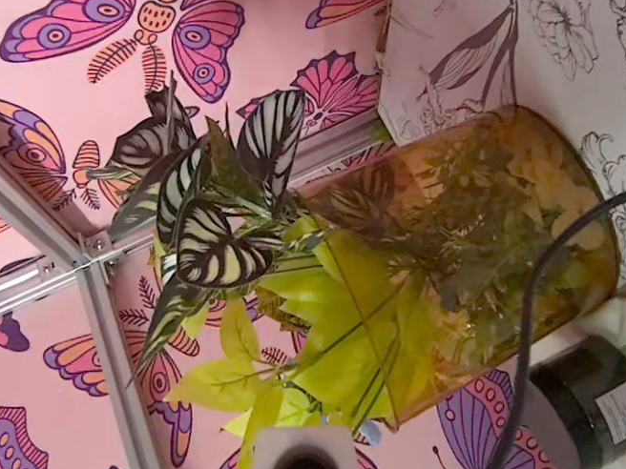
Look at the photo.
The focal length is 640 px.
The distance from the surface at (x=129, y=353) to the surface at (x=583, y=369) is 499 mm.
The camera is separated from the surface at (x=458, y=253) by 395 mm.
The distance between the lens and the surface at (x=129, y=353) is 753 mm.
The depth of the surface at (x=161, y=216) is 323 mm.
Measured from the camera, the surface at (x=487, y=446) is 727 mm away.
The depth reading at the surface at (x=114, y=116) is 610 mm.
